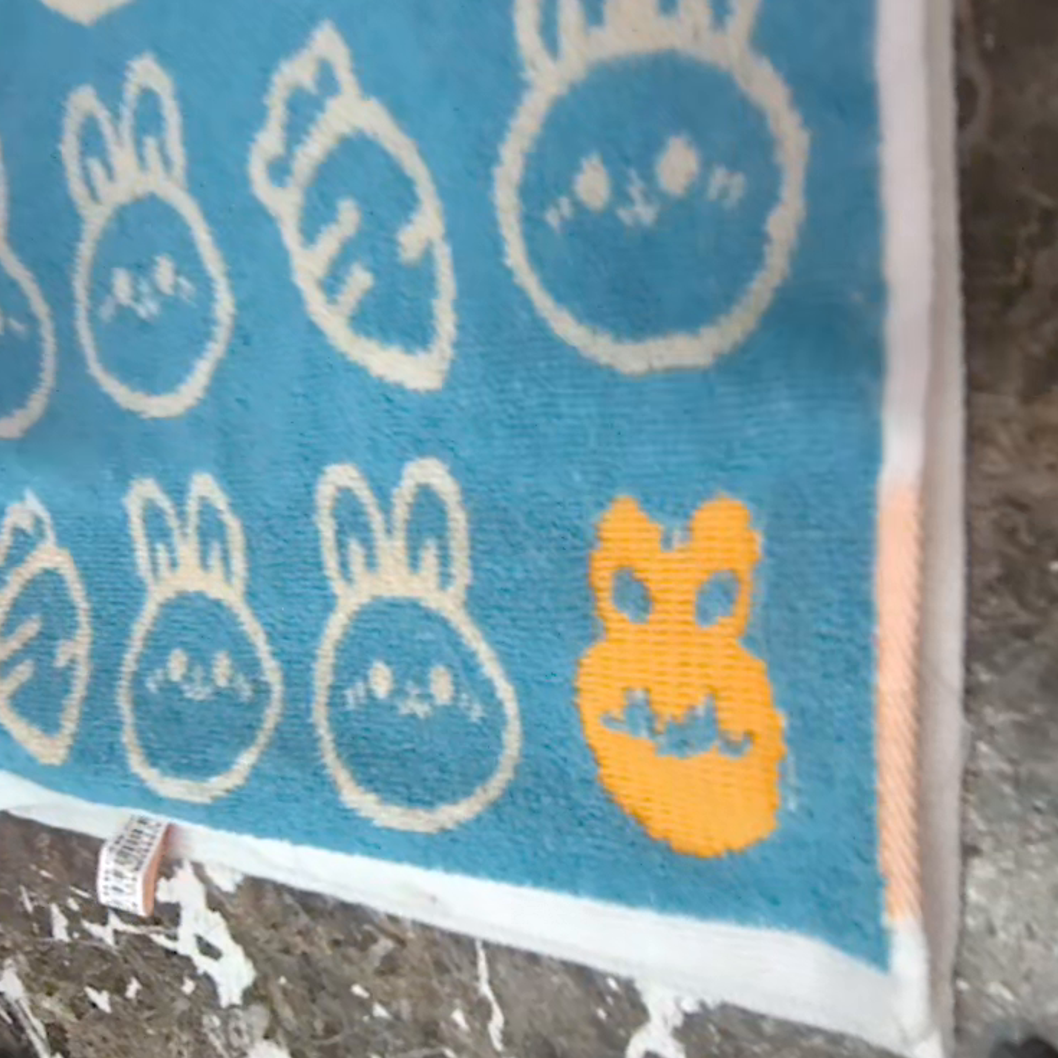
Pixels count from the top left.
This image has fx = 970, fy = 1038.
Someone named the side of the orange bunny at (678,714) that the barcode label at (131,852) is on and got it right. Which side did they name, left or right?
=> left
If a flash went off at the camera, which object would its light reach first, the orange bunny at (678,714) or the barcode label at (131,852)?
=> the orange bunny
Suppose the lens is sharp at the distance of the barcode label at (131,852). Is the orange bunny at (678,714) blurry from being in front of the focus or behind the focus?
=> in front of the focus
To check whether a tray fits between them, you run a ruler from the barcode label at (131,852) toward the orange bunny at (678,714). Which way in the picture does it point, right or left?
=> right
